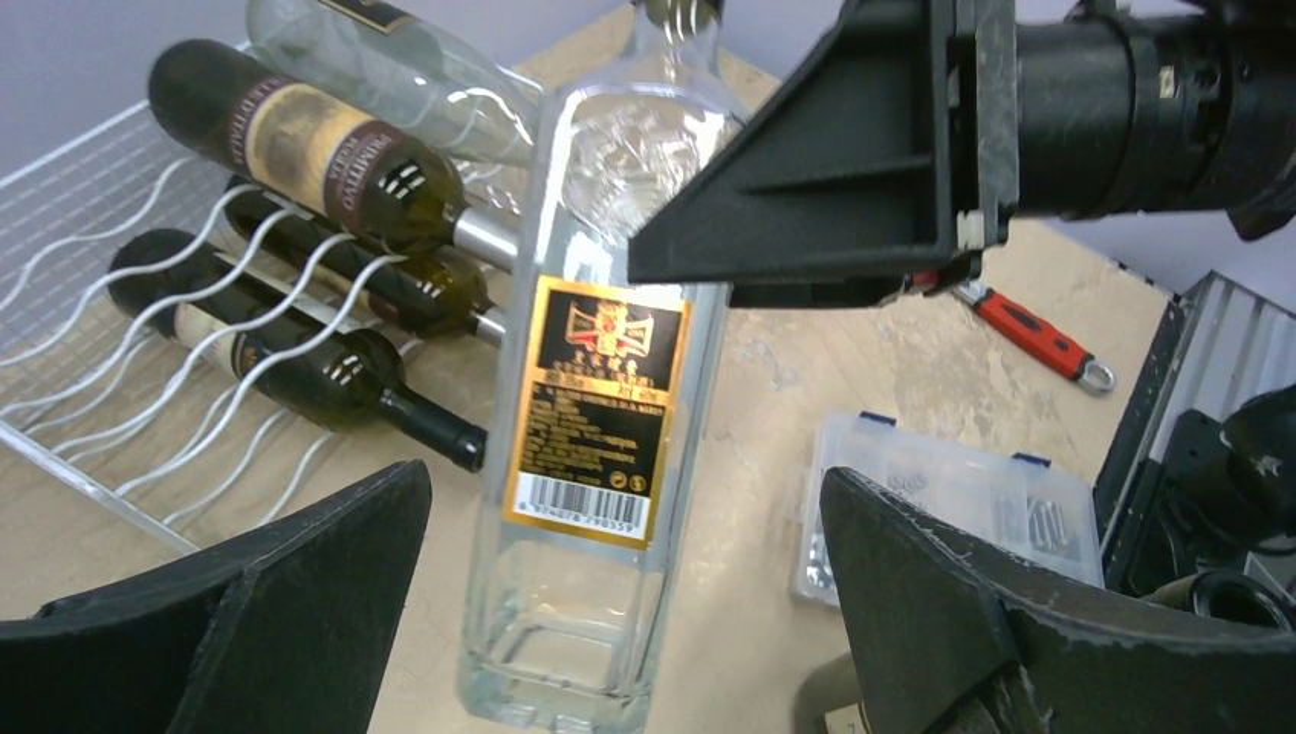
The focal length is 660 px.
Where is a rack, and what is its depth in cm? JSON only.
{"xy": [106, 390], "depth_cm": 46.3}
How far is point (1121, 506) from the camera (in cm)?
51.3
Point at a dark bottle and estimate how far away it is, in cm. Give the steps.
Position in the image: (240, 113)
Opposite edges: (153, 65), (455, 222)
Size in the image = √((455 − 153)² + (222 − 65)²) = 340 px
Actual size ≈ 21.9 cm
Distance from the camera = focal length × actual size ÷ size in the image = 660 × 21.9 ÷ 340 = 42.5 cm
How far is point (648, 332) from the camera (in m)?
0.18
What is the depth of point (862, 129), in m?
0.17
